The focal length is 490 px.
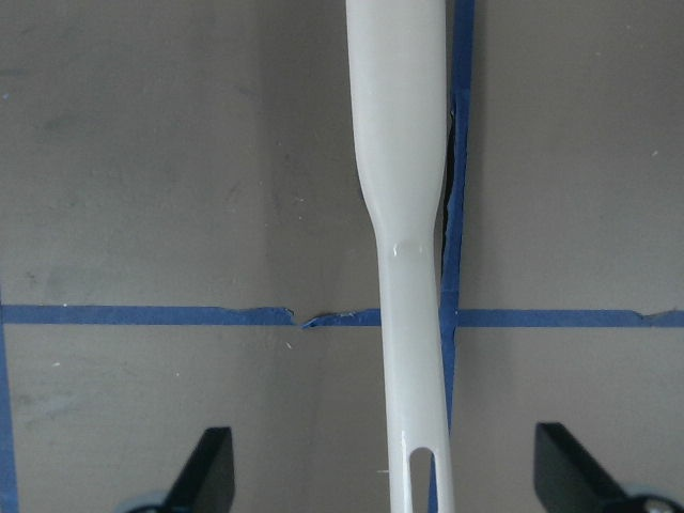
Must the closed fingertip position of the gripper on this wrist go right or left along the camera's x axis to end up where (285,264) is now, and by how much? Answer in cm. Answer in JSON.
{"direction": "left", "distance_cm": 4.3}

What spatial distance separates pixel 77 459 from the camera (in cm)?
27.0

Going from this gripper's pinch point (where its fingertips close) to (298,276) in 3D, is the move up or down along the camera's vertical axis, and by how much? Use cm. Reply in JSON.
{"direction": "up", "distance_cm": 4.8}

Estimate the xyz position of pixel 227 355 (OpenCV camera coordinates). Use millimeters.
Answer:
(-65, 55, 265)

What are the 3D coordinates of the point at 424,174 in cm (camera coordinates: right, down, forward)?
(3.1, -3.2, 20.2)

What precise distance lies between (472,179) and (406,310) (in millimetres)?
93

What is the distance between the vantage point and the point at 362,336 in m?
0.267

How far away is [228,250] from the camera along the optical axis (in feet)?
0.838

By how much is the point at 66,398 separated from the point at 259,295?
0.386 ft

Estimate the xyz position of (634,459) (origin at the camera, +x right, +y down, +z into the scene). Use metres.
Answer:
(0.167, 0.120, 0.287)

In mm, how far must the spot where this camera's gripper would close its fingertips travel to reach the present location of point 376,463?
133

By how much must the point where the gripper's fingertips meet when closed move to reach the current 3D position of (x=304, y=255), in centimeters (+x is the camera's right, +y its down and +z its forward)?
(-3.4, -5.9, 9.9)

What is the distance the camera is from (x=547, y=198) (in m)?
0.259

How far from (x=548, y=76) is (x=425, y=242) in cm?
11.8

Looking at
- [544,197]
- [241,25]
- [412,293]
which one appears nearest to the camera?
[412,293]

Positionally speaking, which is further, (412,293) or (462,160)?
(462,160)

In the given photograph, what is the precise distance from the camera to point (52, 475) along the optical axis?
0.887 ft

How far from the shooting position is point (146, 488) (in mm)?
274

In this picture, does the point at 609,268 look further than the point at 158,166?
Yes

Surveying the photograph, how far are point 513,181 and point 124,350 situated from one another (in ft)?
0.730

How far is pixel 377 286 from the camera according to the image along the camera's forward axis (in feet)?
0.862

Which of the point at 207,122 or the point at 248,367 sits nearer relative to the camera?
the point at 207,122

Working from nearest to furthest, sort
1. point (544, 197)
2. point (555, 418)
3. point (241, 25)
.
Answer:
point (241, 25) → point (544, 197) → point (555, 418)

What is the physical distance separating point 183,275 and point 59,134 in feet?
0.298

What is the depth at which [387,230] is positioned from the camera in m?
0.204

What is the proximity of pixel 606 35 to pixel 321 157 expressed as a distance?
6.13 inches

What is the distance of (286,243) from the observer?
0.257m
